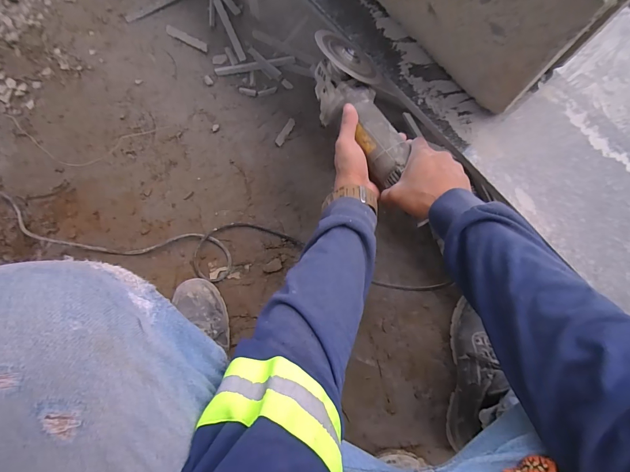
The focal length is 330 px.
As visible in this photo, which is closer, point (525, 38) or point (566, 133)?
point (525, 38)

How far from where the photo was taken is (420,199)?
36.9 cm

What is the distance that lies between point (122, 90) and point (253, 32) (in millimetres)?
324

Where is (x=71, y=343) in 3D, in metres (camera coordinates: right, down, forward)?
(-0.122, 0.054, 0.167)

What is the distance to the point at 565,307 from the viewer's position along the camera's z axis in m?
0.254

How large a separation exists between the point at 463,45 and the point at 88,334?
48.4 centimetres

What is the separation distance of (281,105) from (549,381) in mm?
693

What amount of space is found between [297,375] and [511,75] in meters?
0.403

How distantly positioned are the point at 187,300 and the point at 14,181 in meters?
0.491

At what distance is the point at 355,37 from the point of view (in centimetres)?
48.3

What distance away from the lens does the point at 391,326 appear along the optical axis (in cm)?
65.5

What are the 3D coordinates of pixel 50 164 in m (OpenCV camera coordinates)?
(-0.566, -0.154, 0.714)

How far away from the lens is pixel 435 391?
62.0 cm

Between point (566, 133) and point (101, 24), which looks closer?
point (566, 133)

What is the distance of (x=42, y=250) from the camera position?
2.284ft

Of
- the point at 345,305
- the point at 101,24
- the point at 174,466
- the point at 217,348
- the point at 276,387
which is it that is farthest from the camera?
the point at 101,24

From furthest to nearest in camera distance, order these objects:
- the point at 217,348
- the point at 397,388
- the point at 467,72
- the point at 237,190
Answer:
the point at 237,190, the point at 397,388, the point at 467,72, the point at 217,348

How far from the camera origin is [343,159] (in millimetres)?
418

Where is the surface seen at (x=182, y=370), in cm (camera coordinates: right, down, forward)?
(-9.0, 9.2, 22.7)

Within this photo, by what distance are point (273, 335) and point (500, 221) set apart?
0.770 ft

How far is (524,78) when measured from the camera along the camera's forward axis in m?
0.380

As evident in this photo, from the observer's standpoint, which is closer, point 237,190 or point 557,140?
point 557,140

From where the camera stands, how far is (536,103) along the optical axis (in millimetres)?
466
